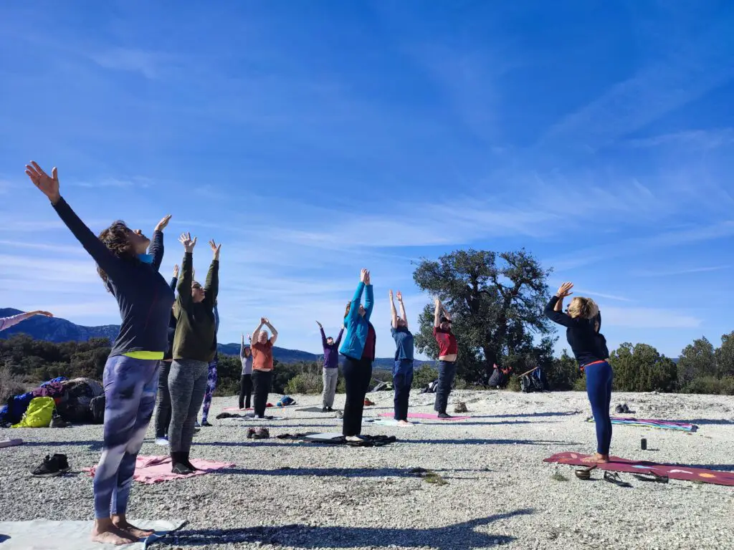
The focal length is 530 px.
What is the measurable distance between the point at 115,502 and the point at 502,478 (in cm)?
344

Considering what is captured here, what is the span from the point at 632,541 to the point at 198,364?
3884 mm

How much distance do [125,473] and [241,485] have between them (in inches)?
65.0

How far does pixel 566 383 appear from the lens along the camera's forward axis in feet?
70.8

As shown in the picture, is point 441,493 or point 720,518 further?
point 441,493

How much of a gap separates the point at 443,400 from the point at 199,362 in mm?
6944

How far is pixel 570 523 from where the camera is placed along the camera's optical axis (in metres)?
3.63

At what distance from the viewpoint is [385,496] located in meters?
4.39

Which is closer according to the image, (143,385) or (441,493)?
(143,385)

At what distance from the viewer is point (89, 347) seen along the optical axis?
2797 cm

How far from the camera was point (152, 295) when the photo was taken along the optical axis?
3309 millimetres

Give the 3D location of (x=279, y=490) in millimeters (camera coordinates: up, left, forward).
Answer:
(-1868, 759, 4586)

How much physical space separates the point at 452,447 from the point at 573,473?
2.03 metres

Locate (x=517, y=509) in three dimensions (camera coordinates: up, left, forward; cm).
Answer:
(-176, -113, 399)

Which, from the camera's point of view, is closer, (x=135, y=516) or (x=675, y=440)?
(x=135, y=516)

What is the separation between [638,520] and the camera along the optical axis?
12.2ft

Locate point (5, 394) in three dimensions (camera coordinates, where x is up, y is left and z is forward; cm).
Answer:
(-323, 973, 1428)

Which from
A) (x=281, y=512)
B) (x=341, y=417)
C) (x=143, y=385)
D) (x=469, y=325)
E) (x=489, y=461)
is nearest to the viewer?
(x=143, y=385)

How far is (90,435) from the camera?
27.3 feet

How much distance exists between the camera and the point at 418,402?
16031mm

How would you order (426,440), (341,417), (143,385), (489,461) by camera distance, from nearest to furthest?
(143,385) → (489,461) → (426,440) → (341,417)

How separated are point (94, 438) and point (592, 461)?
6.86 meters

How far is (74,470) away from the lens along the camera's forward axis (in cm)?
544
